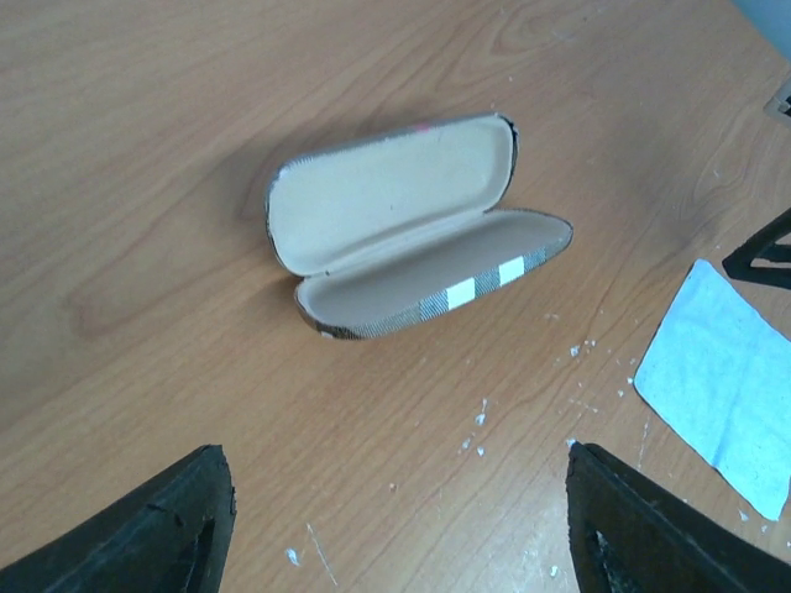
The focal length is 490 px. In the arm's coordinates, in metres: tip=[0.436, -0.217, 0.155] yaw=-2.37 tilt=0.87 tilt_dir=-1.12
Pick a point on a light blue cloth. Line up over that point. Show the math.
Light blue cloth: at (714, 367)
Spot straight below the gripper: (289, 483)
Error right in the picture ≈ 0.291 m
Error up in the picture ≈ 0.075 m
Picture right, in the arm's axes = (cos(yaw), sin(yaw)) = (cos(-2.37), sin(-2.37)) = (-0.717, -0.697)
Picture up, in the arm's axes = (-sin(yaw), cos(yaw)) = (0.697, -0.717)
Move = error right × picture right + error up × picture up = 0.291 × (-0.717, -0.697) + 0.075 × (0.697, -0.717) = (-0.156, -0.257) m
Goal = tip + move = (0.436, -0.217) + (-0.156, -0.257) = (0.280, -0.474) m
Length of the move = √((-0.156)² + (-0.257)²) = 0.301 m
Already lined up (within 0.02 m)? 0.301 ≥ 0.02, so no
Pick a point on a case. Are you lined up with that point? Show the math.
Case: at (393, 234)
Spot straight below the gripper: (289, 483)
Error right in the picture ≈ 0.048 m
Error up in the picture ≈ 0.132 m
Picture right, in the arm's axes = (cos(yaw), sin(yaw)) = (cos(-2.37), sin(-2.37)) = (-0.717, -0.697)
Picture up, in the arm's axes = (-sin(yaw), cos(yaw)) = (0.697, -0.717)
Move = error right × picture right + error up × picture up = 0.048 × (-0.717, -0.697) + 0.132 × (0.697, -0.717) = (0.058, -0.128) m
Goal = tip + move = (0.436, -0.217) + (0.058, -0.128) = (0.494, -0.345) m
Length of the move = √(0.058² + (-0.128)²) = 0.141 m
Lined up (within 0.02 m)? 0.141 ≥ 0.02, so no
